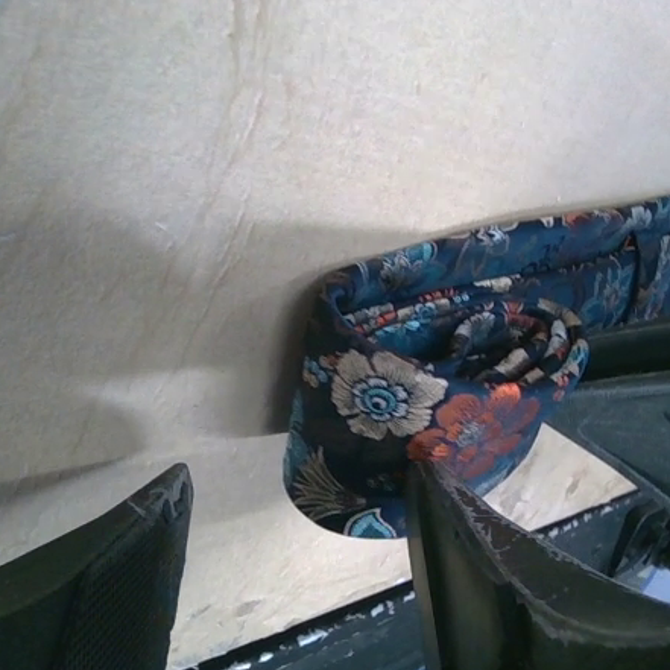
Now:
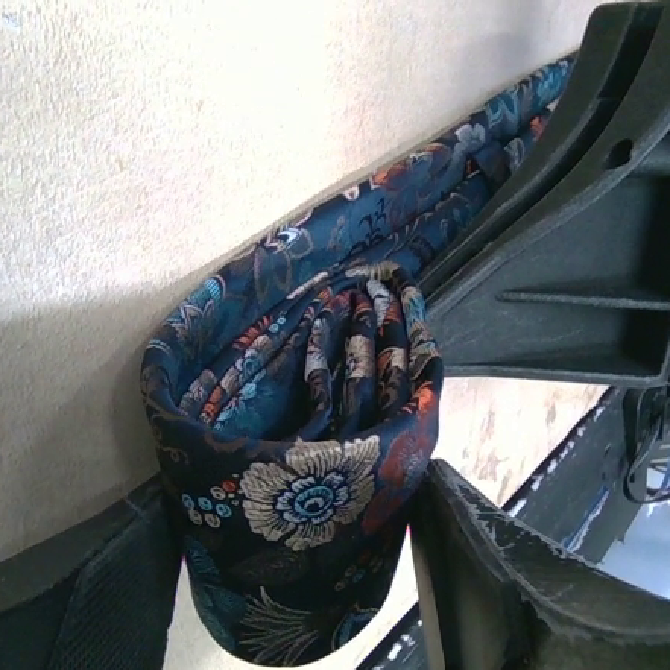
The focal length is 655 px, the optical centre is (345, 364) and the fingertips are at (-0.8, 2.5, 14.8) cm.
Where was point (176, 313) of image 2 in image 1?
[391, 257]
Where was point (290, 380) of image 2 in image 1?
[442, 334]
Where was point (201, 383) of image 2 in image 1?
[380, 308]
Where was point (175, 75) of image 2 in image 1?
[480, 46]
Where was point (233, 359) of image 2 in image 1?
[415, 303]
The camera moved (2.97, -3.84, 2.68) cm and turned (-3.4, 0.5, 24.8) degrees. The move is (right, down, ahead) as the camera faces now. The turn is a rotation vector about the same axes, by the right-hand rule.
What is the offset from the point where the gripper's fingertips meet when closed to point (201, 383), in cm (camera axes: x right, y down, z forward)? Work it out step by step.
In image 1: (380, 308)
Lens distortion: small
Without the rotation = (380, 308) rotated by (3.4, -0.5, -24.8) degrees = (339, 261)
Parallax in x = 339 - 201 = 138 px
Pixels from centre = 339 - 345 = -6 px
Depth = (focal length * move right - pixels from centre * move ahead) / parallax = (655 * 2.97 - (-6) * 2.68) / 138 = (1945.35 - (-16.08)) / 138 = 1961.43 / 138 = 14.2 cm
Right of the camera = (x - centre x) * depth / focal length = (201 - 345) * 14.2 / 655 = -3.1 cm
Down from the camera = (y - centre y) * depth / focal length = (383 - 364) * 14.2 / 655 = 0.4 cm
From the fingertips = (right, down, depth) - fingertips = (-3.1, 0.4, 14.2) - (-0.8, 2.5, 14.8) = (-2.3, -2.1, -0.6) cm
If I closed now, would that point be between the fingertips? maybe
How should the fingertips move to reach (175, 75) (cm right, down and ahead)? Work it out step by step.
In image 1: (480, 46)
Lens distortion: small
Without the rotation = (480, 46) rotated by (3.4, -0.5, -24.8) degrees = (320, -30)
Parallax in x = 320 - 175 = 145 px
Pixels from centre = 320 - 345 = -25 px
Depth = (focal length * move right - pixels from centre * move ahead) / parallax = (655 * 2.97 - (-25) * 2.68) / 145 = (1945.35 - (-67)) / 145 = 2012.35 / 145 = 13.9 cm
Right of the camera = (x - centre x) * depth / focal length = (175 - 345) * 13.9 / 655 = -3.6 cm
Down from the camera = (y - centre y) * depth / focal length = (75 - 364) * 13.9 / 655 = -6.1 cm
From the fingertips = (right, down, depth) - fingertips = (-3.6, -6.1, 13.9) - (-0.8, 2.5, 14.8) = (-2.8, -8.6, -0.9) cm
If I closed now, would that point be between the fingertips? no
